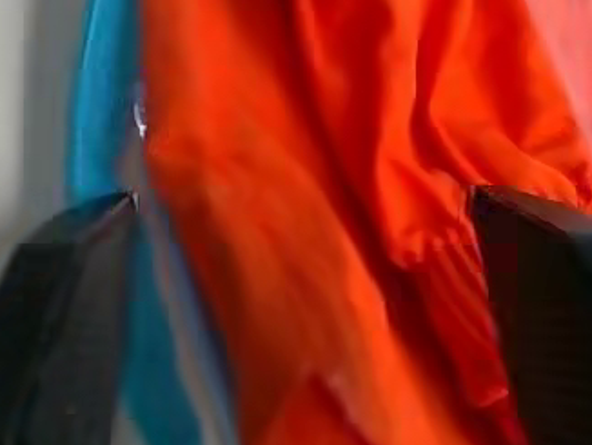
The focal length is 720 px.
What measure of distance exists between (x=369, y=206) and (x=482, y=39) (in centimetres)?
5.4

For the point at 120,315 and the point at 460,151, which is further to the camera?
the point at 460,151

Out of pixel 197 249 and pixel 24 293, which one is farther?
pixel 197 249

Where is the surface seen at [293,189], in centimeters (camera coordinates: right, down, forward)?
(0.0, -0.5, 10.4)

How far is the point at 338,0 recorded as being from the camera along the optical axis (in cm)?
12.0

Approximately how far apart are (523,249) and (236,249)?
0.118 ft

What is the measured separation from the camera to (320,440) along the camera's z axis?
0.092 m

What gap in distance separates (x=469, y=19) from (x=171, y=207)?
7.6 cm

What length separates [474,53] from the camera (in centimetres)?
14.2

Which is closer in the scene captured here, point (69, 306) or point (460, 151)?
point (69, 306)

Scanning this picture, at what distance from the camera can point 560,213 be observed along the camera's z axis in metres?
0.086

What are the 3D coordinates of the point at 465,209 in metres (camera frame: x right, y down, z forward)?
(0.028, -0.002, 0.120)

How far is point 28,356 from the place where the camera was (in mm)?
65

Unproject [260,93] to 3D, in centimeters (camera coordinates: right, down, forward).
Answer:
(-0.6, -2.0, 11.1)

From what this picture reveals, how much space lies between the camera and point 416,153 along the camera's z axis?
4.88 inches

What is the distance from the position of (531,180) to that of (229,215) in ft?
0.226

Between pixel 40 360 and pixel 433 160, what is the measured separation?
0.264ft

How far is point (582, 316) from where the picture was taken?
7.3cm

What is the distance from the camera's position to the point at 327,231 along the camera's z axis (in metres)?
0.103

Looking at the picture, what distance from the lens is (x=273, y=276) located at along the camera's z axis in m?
0.095

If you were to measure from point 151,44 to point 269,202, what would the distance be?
0.029m
